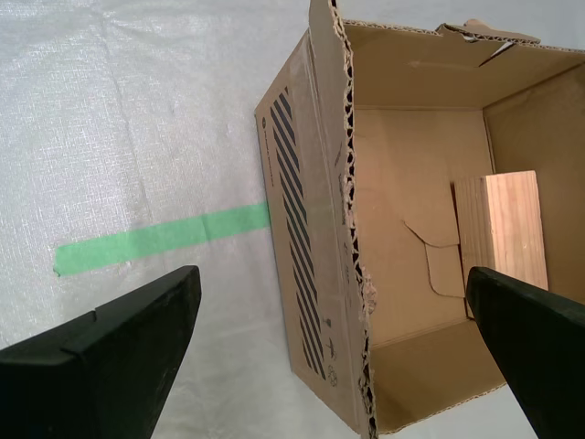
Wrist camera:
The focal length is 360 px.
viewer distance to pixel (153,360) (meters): 0.08
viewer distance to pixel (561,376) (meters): 0.07
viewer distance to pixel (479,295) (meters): 0.10
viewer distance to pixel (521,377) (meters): 0.08
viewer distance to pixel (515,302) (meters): 0.08
